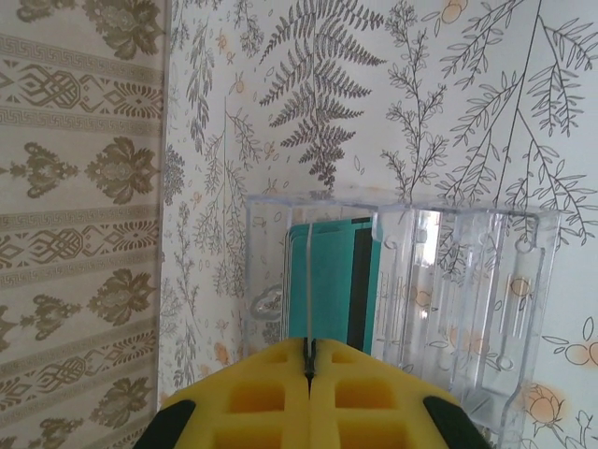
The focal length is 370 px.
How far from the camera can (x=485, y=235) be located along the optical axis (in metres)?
0.18

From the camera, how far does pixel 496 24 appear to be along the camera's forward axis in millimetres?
172

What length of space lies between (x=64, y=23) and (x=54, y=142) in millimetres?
99

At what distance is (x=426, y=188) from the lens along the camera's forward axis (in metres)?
0.20

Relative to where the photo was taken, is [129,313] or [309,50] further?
[129,313]

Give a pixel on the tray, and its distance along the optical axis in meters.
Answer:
[467, 282], 0.193 meters

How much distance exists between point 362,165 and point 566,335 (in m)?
0.14

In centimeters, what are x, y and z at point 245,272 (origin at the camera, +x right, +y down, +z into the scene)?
(-4.7, 3.9, 30.3)

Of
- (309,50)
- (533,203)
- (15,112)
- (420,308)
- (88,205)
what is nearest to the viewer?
(533,203)

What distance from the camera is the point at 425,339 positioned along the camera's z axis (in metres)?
0.21

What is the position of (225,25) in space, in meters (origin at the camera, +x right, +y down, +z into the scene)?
(-0.061, -0.158, 0.287)

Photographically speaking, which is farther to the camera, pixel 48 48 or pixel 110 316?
pixel 110 316

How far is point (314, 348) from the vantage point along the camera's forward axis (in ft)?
0.27

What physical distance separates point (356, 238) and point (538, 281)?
92 millimetres

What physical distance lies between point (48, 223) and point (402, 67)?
1.077 feet

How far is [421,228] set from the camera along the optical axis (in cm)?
20.5

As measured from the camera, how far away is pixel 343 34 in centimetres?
22.3

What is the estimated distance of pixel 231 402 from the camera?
68 millimetres
